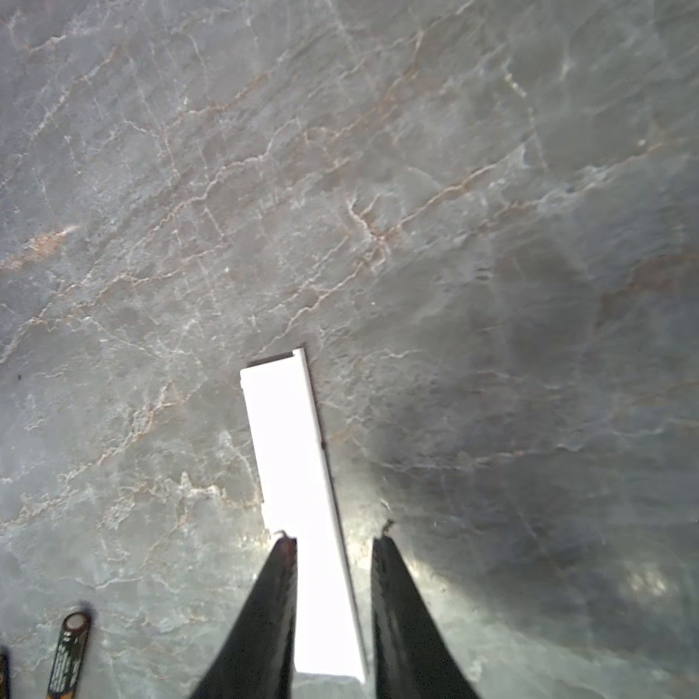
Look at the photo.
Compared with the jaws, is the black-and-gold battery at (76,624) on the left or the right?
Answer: left
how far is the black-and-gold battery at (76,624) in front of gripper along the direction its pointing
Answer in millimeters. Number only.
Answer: 36
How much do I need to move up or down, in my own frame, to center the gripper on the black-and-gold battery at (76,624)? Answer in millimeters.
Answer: 90 down
